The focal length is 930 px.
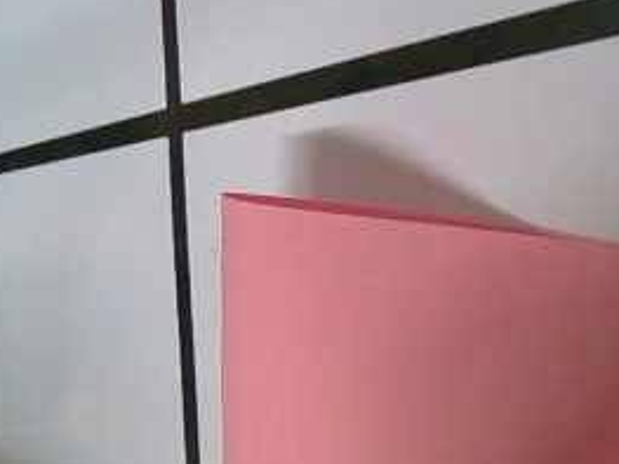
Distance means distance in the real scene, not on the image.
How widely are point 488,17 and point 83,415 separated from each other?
10.6cm

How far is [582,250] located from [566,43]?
2.0 cm

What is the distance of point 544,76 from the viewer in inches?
3.40

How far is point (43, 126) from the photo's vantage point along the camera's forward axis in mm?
173

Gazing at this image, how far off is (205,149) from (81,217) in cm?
4.0

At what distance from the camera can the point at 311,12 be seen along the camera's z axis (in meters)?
0.114

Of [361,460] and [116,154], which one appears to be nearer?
[361,460]

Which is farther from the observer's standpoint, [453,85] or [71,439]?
[71,439]

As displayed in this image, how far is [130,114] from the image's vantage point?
149 mm

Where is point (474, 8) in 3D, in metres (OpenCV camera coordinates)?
(0.017, -0.022, 0.093)

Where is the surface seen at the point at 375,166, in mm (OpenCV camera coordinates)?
(8, -7, 105)

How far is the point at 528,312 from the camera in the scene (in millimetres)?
85

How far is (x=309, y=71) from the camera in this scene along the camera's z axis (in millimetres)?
114

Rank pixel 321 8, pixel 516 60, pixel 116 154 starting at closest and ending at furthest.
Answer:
1. pixel 516 60
2. pixel 321 8
3. pixel 116 154

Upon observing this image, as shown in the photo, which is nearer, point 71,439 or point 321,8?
point 321,8

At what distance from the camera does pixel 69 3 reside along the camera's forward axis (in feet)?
0.538

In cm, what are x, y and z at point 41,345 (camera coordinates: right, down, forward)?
(-4.9, 2.1, 17.8)

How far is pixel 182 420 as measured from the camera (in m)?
0.139

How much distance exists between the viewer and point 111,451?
0.516 ft

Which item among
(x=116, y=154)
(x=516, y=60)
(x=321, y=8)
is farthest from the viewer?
(x=116, y=154)

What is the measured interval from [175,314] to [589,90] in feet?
0.252

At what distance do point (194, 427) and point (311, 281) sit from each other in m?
0.039
